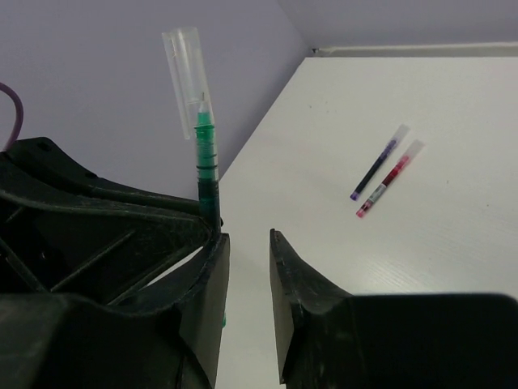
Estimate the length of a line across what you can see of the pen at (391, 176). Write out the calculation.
Real span ≈ 13.9 cm
Opposite edges: (360, 216), (419, 142)
Apparent span = √((419 - 360)² + (216 - 142)²) = 95 px
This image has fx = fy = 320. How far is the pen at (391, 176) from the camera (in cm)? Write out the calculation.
Depth = focal length · real span / apparent span = 320 · 13.9 / 95 = 46.8 cm
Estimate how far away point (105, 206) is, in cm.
14.9
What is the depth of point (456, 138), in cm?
43.1
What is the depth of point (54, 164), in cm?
17.4
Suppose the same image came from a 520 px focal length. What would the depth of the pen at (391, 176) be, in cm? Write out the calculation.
Depth = focal length · real span / apparent span = 520 · 13.9 / 95 = 76.1 cm
